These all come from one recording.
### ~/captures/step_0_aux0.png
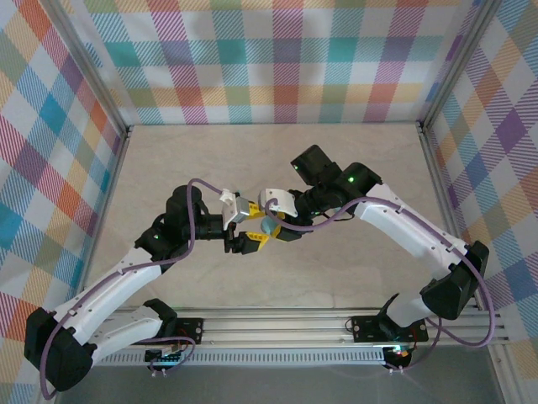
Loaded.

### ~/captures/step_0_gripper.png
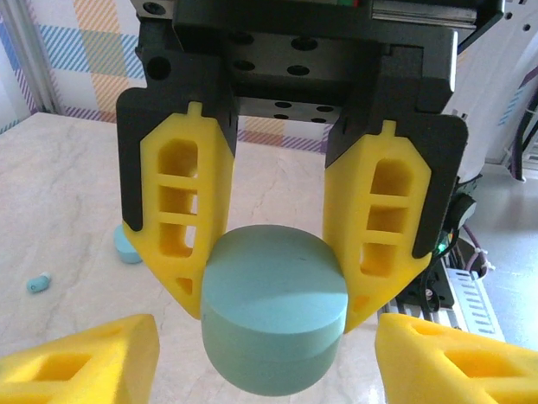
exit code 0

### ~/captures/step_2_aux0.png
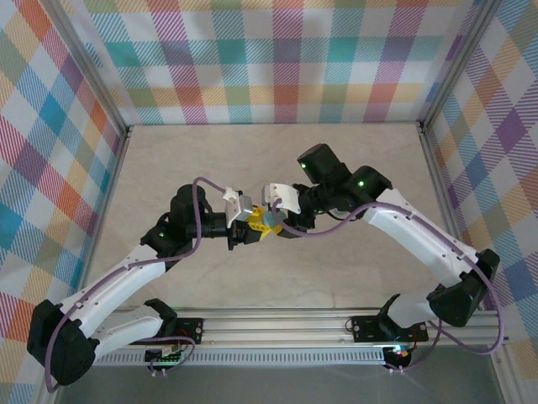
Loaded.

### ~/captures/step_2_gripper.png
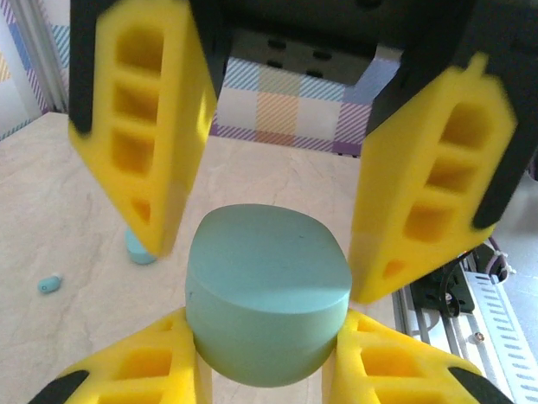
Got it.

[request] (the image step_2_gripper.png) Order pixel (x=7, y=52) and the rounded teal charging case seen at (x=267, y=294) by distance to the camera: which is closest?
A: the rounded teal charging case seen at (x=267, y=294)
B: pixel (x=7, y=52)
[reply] A
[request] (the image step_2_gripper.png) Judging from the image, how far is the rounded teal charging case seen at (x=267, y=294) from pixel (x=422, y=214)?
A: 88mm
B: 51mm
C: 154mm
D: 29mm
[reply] B
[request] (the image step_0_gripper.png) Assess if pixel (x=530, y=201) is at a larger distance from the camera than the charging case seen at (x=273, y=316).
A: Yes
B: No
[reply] A
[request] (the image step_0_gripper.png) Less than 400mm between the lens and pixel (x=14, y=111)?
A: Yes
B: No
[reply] B
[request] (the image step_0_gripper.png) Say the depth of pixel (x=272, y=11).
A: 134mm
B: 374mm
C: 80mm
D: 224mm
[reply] C
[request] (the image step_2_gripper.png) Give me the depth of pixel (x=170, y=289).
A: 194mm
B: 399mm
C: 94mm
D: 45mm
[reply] B
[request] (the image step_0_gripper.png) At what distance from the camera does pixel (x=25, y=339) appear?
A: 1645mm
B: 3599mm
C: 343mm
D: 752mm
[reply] C
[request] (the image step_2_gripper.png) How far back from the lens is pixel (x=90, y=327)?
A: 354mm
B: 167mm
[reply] A
